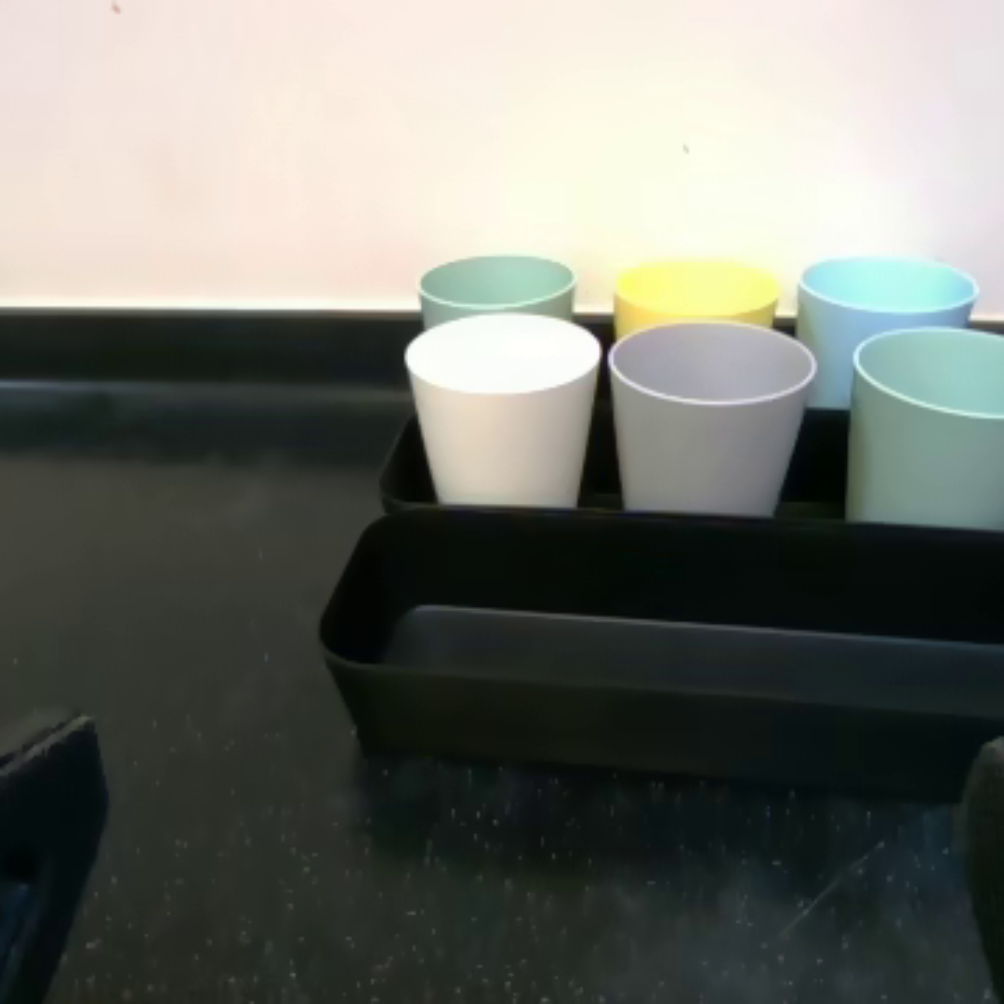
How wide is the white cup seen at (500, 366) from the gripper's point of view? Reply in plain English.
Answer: Roughly 66 mm.
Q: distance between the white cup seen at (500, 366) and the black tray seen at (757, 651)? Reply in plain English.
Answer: 152 mm or so.
